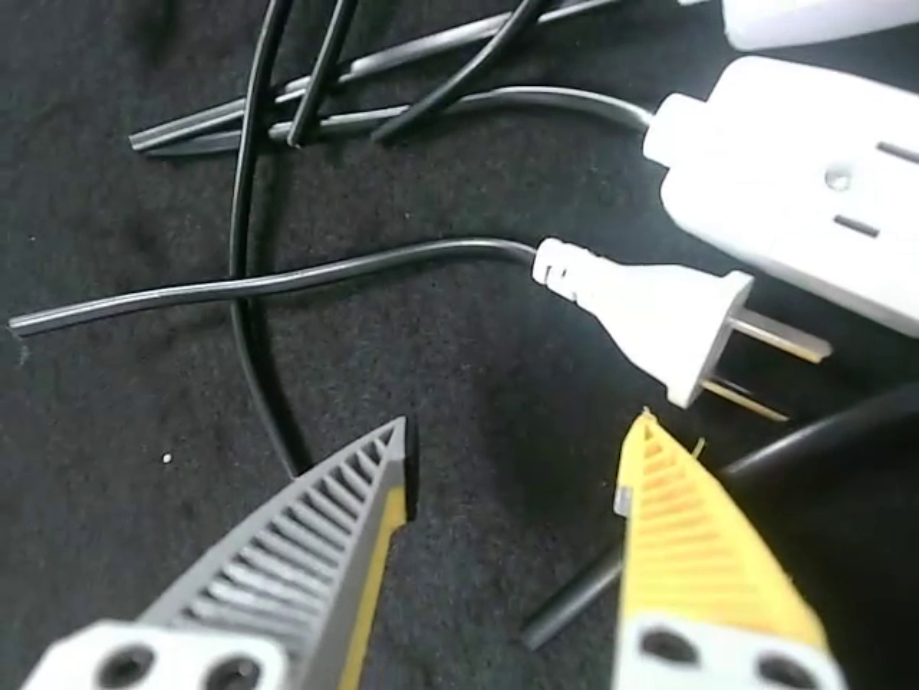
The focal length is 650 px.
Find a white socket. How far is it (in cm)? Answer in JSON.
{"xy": [804, 189], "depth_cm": 10.2}
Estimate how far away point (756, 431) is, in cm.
12.1
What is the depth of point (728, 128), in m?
0.107
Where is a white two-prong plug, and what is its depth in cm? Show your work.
Position in the image: (661, 308)
Edge pixels: (630, 361), (708, 273)
Size in pixels = sqrt((708 - 630)**2 + (361 - 273)**2) = 118 px
True size ~ 2.0 cm
Distance = focal length * true size / size in pixels = 650 * 2.0 / 118 = 11.0 cm
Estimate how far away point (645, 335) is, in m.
0.115
